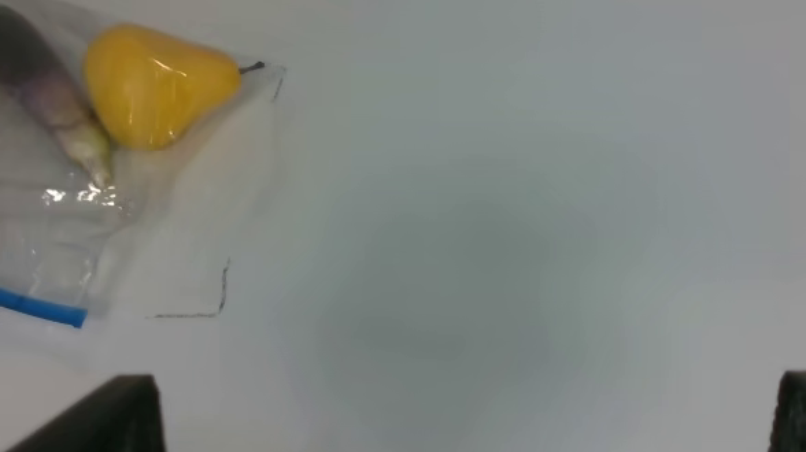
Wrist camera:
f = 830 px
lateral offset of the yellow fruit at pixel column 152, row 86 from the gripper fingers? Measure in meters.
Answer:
left: 0.163 meters
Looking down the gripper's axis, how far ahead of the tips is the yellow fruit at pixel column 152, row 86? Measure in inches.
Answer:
15.8 inches
